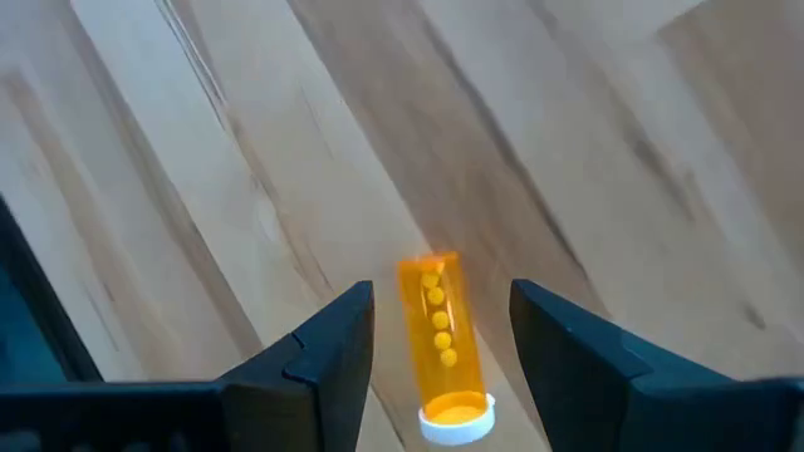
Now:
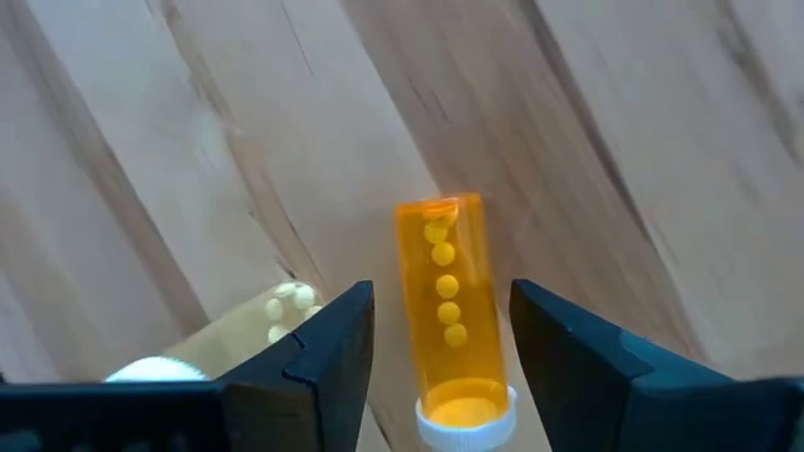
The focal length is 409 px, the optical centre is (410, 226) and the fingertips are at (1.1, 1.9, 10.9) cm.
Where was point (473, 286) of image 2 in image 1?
[459, 320]
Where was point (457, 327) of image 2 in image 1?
[450, 350]
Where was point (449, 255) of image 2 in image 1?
[440, 297]
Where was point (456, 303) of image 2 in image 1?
[448, 332]
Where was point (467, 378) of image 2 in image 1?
[458, 391]
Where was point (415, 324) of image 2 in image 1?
[415, 348]
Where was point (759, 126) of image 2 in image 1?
[661, 198]
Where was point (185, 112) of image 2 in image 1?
[247, 199]
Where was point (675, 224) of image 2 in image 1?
[608, 269]
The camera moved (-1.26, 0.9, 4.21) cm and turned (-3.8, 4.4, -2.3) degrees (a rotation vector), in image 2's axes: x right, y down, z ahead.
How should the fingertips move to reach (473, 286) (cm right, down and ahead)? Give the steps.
Match in image 1: (459, 320)
Lens distortion: small
With the camera's turn undone = (459, 320) rotated by (3.8, -4.4, 2.3) degrees = (424, 293)
Shift in x = 424 - 473 = -49 px
Pixels from centre = 424 - 410 = 14 px
Depth = (focal length * move right - pixels from centre * move ahead) / shift = (409 * (-1.26) - 14 * 4.21) / (-49) = (-515.34 - 58.94) / (-49) = -574.28 / (-49) = 11.7 cm
Right of the camera = (x - centre x) * depth / focal length = (473 - 410) * 11.7 / 409 = 1.8 cm
Down from the camera = (y - centre y) * depth / focal length = (286 - 226) * 11.7 / 409 = 1.7 cm
Offset = (right, down, depth) - fingertips = (1.8, 1.7, 11.7) - (1.1, 1.9, 10.9) = (0.7, -0.2, 0.8) cm
Is that point where the fingertips would close? maybe
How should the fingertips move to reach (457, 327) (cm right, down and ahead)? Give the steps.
Match in image 1: (450, 350)
Lens distortion: small
With the camera's turn undone = (450, 350) rotated by (3.8, -4.4, 2.3) degrees = (414, 321)
Shift in x = 414 - 457 = -43 px
Pixels from centre = 414 - 410 = 4 px
Depth = (focal length * move right - pixels from centre * move ahead) / shift = (409 * (-1.26) - 4 * 4.21) / (-43) = (-515.34 - 16.84) / (-43) = -532.18 / (-43) = 12.4 cm
Right of the camera = (x - centre x) * depth / focal length = (457 - 410) * 12.4 / 409 = 1.4 cm
Down from the camera = (y - centre y) * depth / focal length = (327 - 226) * 12.4 / 409 = 3.1 cm
Offset = (right, down, depth) - fingertips = (1.4, 3.1, 12.4) - (1.1, 1.9, 10.9) = (0.3, 1.2, 1.5) cm
Is that point where the fingertips would close? maybe
